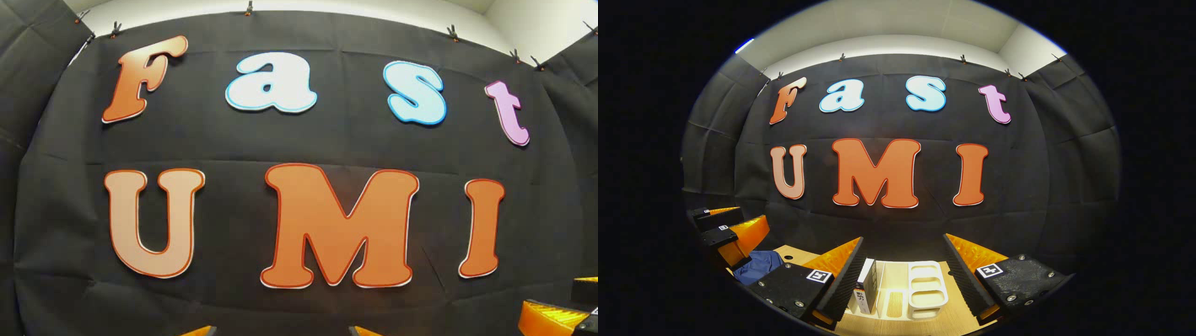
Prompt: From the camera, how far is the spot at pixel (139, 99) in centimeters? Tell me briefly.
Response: 68 centimetres from the camera.

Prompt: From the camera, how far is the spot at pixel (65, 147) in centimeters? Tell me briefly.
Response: 59 centimetres from the camera.

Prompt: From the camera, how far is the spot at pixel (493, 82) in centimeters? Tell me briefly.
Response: 80 centimetres from the camera.

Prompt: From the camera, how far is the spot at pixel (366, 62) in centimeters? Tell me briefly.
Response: 75 centimetres from the camera.

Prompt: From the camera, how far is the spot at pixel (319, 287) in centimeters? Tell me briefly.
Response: 56 centimetres from the camera.

